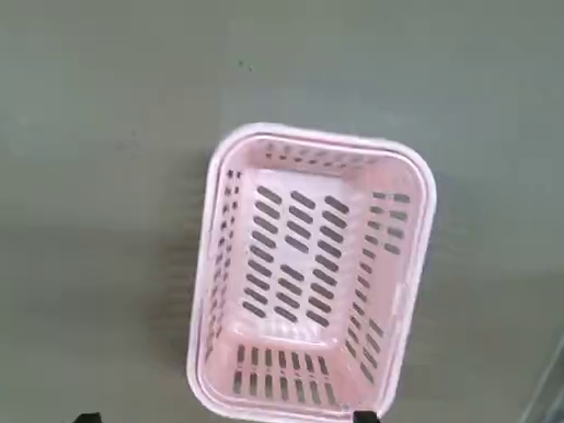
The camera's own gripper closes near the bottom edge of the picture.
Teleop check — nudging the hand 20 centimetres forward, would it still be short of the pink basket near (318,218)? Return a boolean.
true
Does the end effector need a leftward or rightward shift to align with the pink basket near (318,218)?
right
